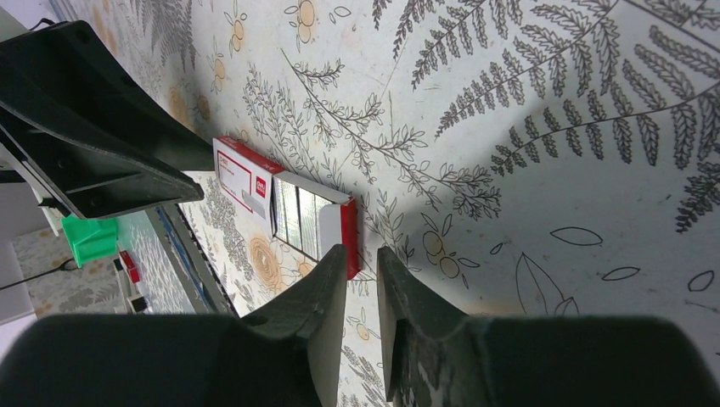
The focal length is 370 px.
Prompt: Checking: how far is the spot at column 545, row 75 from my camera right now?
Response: 9.1 cm

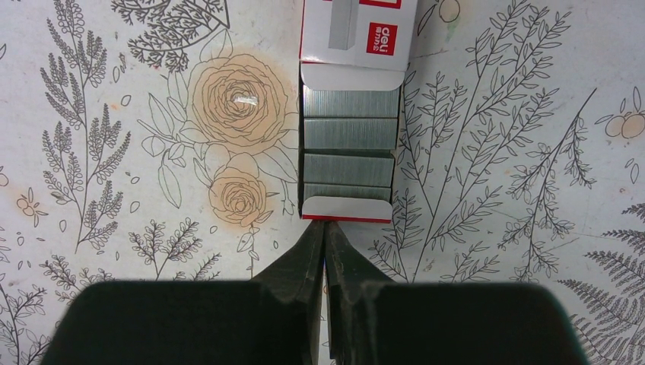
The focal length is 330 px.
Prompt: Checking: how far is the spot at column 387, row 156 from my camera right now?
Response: 13.2 cm

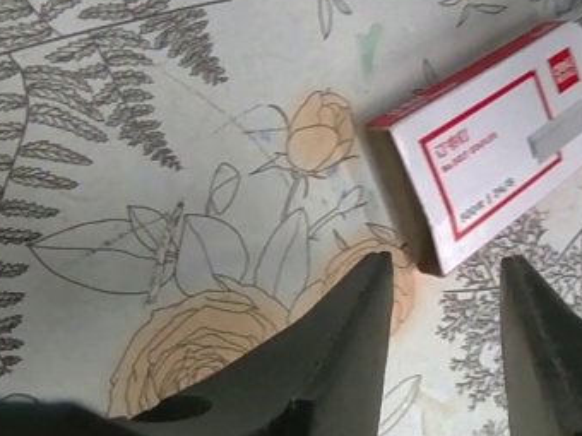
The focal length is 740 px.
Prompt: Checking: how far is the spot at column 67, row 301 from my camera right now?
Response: 14.2 cm

